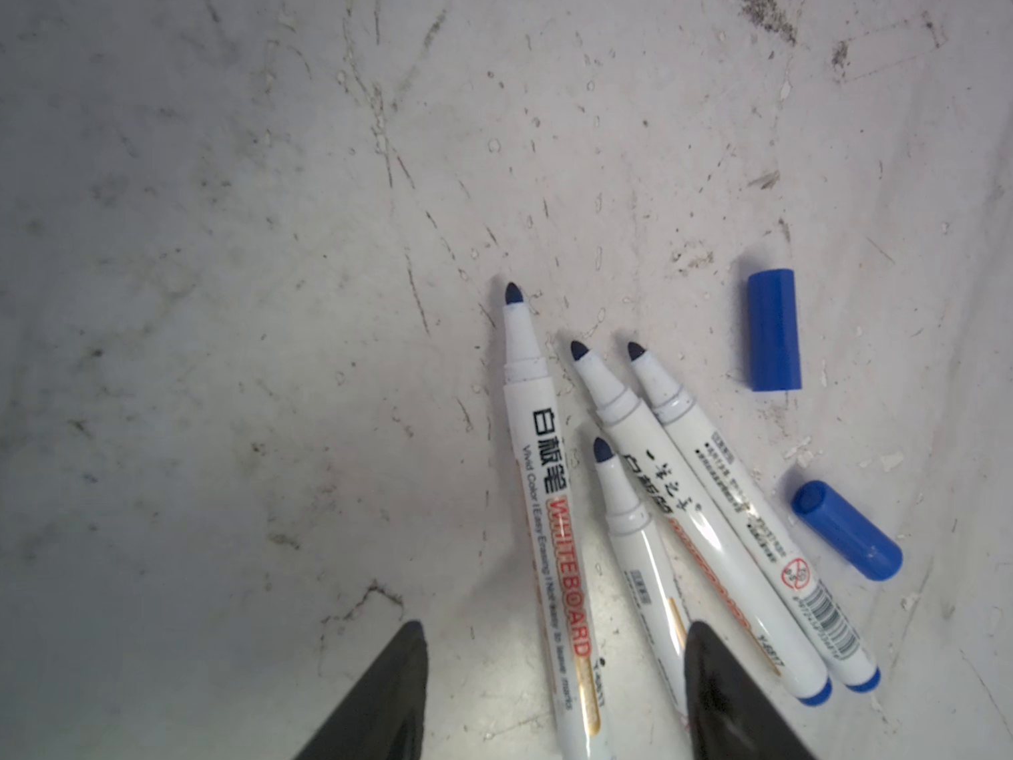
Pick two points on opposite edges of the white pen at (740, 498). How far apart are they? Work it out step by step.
Real size ≈ 12.4 cm
Opposite edges: (633, 342), (870, 689)
Size in pixels = √((870 − 633)² + (689 − 342)²) = 420 px
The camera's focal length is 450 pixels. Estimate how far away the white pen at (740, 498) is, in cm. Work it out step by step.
Depth = focal length × real size / size in pixels = 450 × 12.4 / 420 = 13.3 cm
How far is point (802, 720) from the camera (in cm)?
14.9
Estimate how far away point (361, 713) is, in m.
0.069
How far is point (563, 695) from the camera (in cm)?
12.5
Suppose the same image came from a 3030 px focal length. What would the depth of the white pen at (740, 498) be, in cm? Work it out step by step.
Depth = focal length × real size / size in pixels = 3030 × 12.4 / 420 = 89.5 cm
